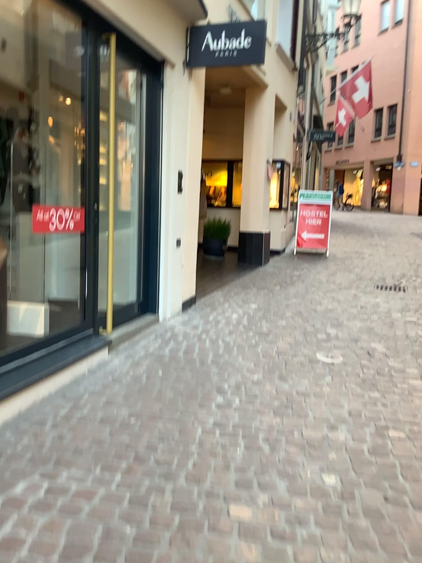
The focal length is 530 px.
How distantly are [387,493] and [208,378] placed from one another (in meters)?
1.43

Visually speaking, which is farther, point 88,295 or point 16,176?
point 88,295

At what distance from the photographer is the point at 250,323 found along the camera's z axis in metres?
4.79

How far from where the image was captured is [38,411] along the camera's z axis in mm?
2830

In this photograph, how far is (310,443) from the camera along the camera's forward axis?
8.76 feet

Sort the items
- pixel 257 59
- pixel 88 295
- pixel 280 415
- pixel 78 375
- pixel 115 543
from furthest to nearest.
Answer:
pixel 257 59, pixel 88 295, pixel 78 375, pixel 280 415, pixel 115 543

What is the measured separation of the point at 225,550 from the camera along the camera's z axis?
1887 millimetres

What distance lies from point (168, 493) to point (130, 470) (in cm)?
23

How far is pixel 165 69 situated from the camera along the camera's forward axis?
15.5 feet

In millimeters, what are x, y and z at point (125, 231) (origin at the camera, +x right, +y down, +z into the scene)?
(-722, -426, 4469)

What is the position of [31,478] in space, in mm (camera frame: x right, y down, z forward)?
(-748, 817, 2238)

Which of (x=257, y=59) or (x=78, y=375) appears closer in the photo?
(x=78, y=375)

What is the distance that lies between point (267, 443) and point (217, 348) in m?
1.48

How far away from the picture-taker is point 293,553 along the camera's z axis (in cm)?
189

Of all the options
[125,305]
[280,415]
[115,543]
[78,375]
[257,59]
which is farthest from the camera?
[257,59]

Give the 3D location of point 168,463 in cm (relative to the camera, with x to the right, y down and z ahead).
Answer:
(-19, 82, 242)

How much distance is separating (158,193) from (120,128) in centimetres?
88

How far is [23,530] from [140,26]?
3.36 m

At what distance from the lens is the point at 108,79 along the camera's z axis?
3.73 meters

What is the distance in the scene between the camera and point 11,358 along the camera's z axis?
294 cm

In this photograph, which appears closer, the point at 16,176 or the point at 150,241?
the point at 16,176

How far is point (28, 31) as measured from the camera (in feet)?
11.6

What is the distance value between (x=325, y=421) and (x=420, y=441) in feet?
1.62
